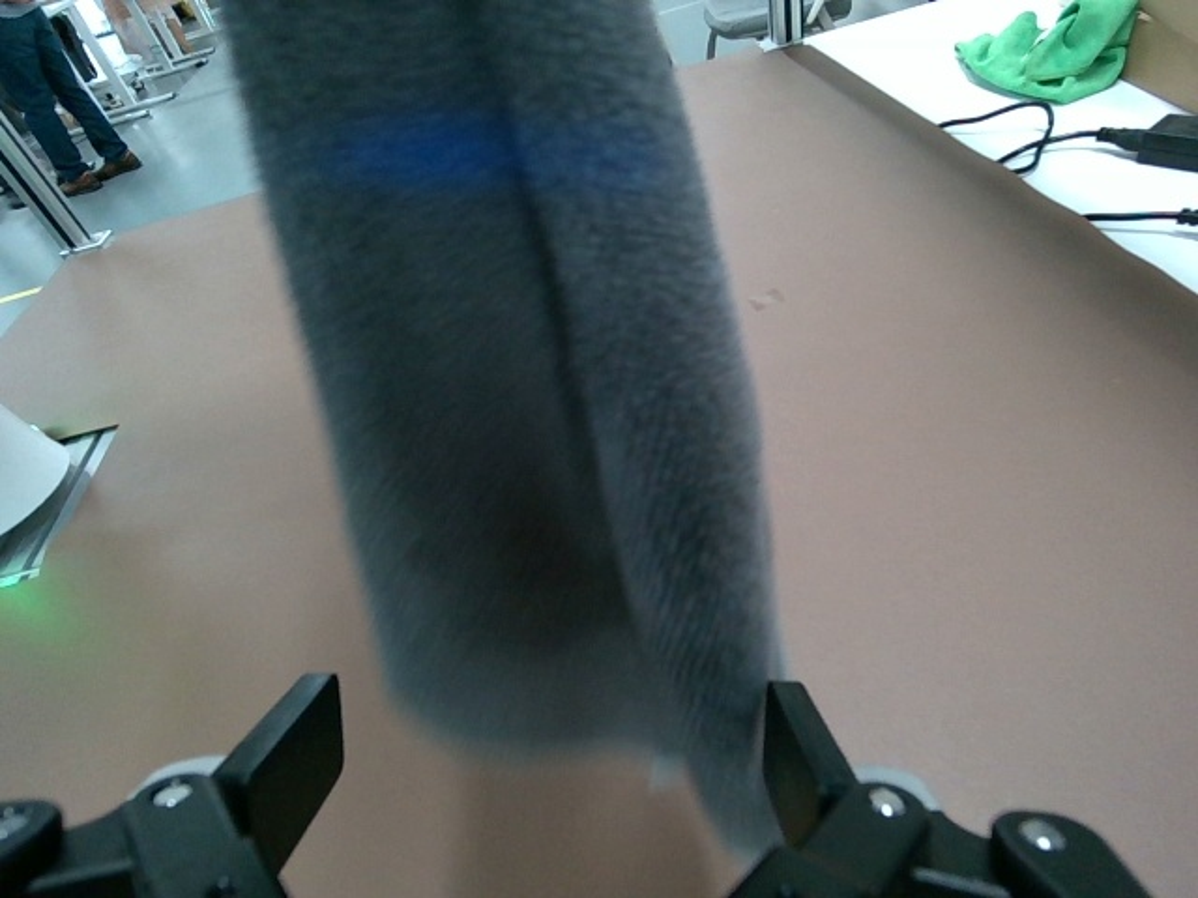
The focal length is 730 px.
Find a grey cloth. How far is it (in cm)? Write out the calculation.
Pixel: (480, 169)
Edges: (340, 463), (744, 365)
Size in pixels = √((744 − 340)² + (463 − 365)²) = 416 px
Actual size ≈ 9.7 cm
Depth = focal length × actual size / size in pixels = 730 × 9.7 / 416 = 17.0 cm
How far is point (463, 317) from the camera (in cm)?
16.6
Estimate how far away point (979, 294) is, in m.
0.588
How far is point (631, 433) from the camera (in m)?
0.160
